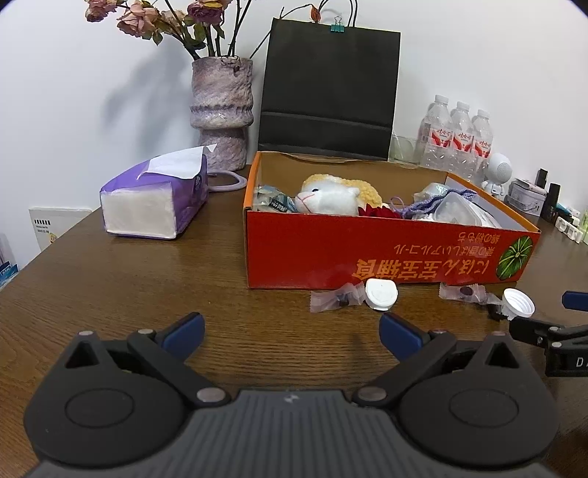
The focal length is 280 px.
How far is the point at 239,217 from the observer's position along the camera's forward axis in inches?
13.84

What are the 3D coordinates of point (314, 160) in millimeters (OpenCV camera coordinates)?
(31, -129, 391)

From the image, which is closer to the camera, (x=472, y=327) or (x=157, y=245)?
(x=472, y=327)

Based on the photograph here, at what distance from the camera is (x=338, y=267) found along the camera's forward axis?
21.9cm

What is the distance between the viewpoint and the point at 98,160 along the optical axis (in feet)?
2.081

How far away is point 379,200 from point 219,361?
0.849ft

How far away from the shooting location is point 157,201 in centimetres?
26.1

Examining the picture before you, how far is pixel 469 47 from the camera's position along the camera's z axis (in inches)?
17.17

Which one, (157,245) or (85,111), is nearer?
(157,245)

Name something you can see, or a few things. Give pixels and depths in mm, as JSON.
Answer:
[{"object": "white screw cap", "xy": [519, 302], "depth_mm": 196}, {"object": "plush toy", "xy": [330, 195], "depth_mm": 259}, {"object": "black paper bag", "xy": [326, 92], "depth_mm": 453}, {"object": "purple tissue pack", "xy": [154, 199], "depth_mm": 259}, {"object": "white flip cap", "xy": [380, 294], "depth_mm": 213}, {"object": "orange-red cardboard box", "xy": [367, 254], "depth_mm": 213}]

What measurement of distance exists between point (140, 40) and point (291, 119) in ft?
1.605

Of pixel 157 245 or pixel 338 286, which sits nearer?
pixel 338 286

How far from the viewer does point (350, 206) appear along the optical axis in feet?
0.856

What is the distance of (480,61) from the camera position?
1.472 ft

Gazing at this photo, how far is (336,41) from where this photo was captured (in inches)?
16.10

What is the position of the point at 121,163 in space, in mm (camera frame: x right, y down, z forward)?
(-482, -238, 640)

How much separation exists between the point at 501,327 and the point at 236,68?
0.555 m

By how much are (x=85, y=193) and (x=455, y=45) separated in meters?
1.132
